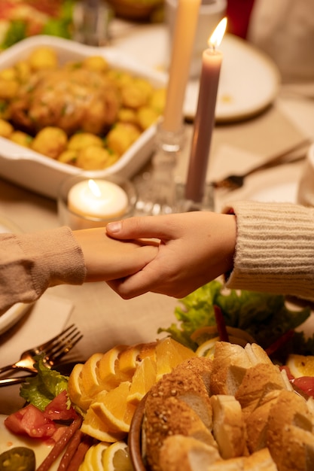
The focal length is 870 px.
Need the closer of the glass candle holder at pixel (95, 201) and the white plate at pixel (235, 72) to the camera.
The glass candle holder.
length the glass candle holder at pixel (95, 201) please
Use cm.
7.8 centimetres.
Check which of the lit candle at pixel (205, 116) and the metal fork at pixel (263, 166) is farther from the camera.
The metal fork.
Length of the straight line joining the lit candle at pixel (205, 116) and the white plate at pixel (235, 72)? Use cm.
38.2 centimetres.
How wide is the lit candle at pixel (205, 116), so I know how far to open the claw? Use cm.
1.8 centimetres.
